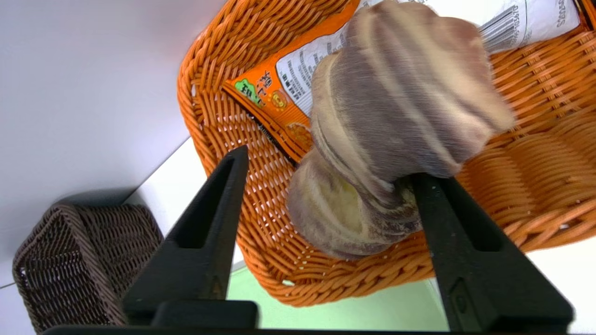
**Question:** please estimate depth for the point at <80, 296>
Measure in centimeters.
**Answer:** It's roughly 53 centimeters from the lens.

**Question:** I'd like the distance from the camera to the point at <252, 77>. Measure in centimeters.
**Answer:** Estimated at 20 centimeters.

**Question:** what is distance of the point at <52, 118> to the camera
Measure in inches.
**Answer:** 9 inches from the camera.

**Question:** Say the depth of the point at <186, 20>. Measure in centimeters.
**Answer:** The depth is 21 centimeters.

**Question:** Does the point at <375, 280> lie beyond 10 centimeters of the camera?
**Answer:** yes

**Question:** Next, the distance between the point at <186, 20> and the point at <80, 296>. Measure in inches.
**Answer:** Close to 22 inches.

